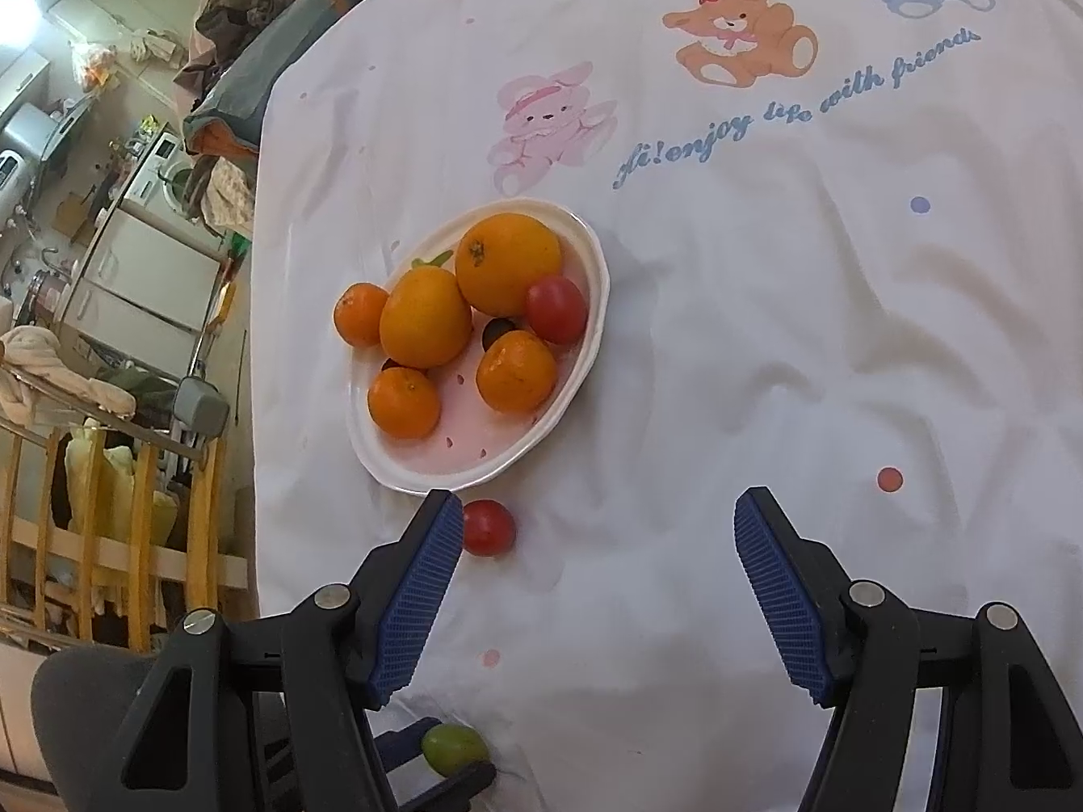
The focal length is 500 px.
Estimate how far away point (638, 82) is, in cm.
31.7
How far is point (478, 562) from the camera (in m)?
0.243
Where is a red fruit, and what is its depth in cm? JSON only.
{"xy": [553, 304], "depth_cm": 25.2}
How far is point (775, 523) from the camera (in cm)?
9.7
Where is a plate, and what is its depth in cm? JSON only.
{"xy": [472, 443], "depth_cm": 27.5}
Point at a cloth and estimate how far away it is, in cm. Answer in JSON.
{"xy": [943, 238], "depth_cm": 18.4}
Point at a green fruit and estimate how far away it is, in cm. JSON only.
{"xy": [450, 749], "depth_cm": 17.4}
